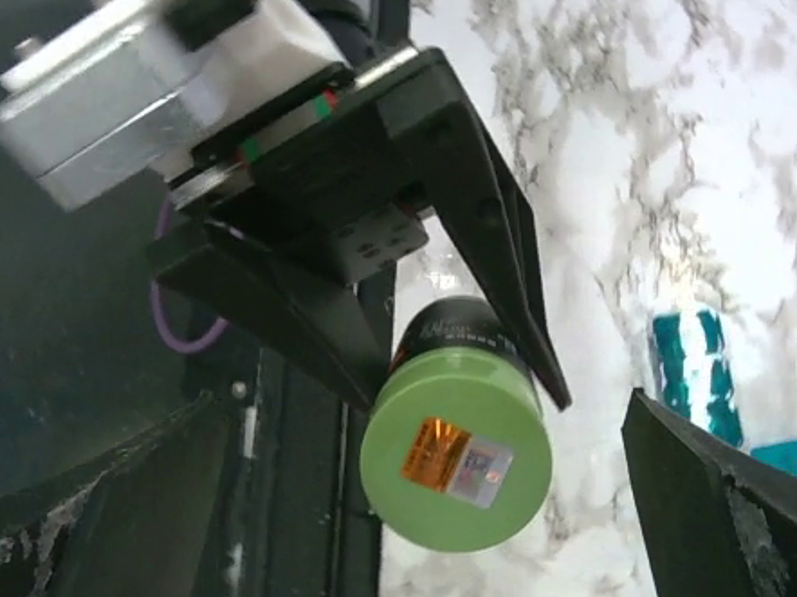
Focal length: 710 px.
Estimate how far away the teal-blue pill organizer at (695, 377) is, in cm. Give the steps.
Real size ≈ 4.1 cm
Edges: (660, 388), (731, 375)
Apparent size = √((731 - 660)² + (388 - 375)²) = 72 px
Distance = focal length × real size / apparent size = 710 × 4.1 / 72 = 40.4 cm
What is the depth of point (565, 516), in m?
0.433
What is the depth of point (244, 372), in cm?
51.4
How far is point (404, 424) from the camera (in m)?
0.180
